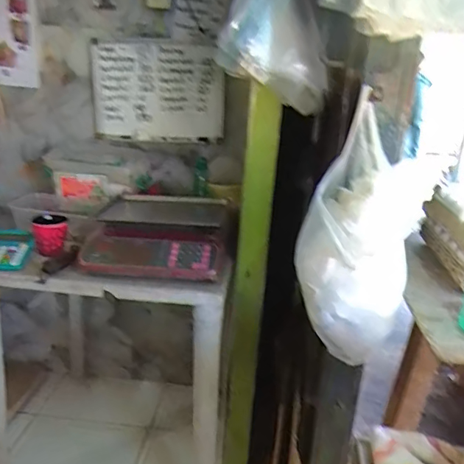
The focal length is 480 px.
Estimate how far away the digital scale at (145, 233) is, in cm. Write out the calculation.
Endpoints: (82, 244), (226, 253)
True span: about 36.2 cm
Apparent span = sqrt((226 - 82)^2 + (253 - 244)^2) = 144 px
Depth = focal length * true span / apparent span = 480 * 36.2 / 144 = 120.7 cm
